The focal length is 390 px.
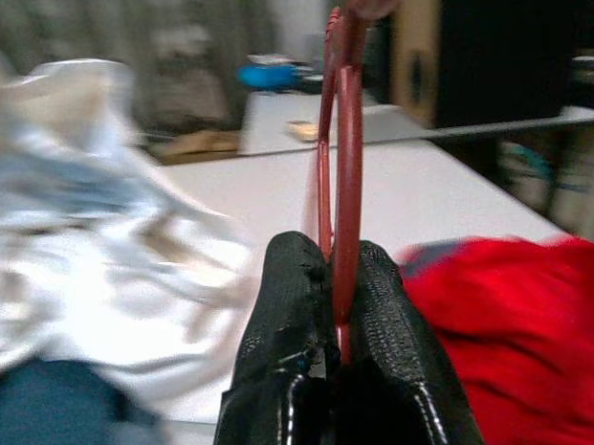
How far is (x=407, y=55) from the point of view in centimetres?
82.9

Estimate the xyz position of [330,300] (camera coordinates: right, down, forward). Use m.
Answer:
(0.006, 0.014, 0.069)

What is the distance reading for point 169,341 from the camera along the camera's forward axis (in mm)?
215

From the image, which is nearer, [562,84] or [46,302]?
[46,302]

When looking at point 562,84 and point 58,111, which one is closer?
point 58,111

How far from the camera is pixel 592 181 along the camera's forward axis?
83.3 cm

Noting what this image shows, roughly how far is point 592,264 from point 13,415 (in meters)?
0.306

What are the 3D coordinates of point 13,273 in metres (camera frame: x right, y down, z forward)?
(-0.158, 0.028, 0.215)

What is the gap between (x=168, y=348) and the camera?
8.36 inches

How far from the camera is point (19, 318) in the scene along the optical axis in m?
0.206

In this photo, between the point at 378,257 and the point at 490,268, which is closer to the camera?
the point at 378,257

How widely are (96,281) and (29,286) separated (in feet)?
0.116

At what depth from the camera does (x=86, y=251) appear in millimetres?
223

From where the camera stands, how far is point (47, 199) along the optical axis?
235 millimetres

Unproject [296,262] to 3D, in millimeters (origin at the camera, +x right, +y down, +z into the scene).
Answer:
(0, 8, 73)

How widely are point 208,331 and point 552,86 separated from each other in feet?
2.869

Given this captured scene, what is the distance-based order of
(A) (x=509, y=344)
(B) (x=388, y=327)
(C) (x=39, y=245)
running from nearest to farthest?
(B) (x=388, y=327) < (A) (x=509, y=344) < (C) (x=39, y=245)

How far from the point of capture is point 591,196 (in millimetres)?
835

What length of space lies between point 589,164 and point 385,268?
0.987 meters

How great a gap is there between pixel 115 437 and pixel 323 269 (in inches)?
7.08

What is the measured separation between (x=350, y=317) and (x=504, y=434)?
0.160 metres

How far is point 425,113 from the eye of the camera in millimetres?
779

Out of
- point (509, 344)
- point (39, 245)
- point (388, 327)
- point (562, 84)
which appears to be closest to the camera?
point (388, 327)
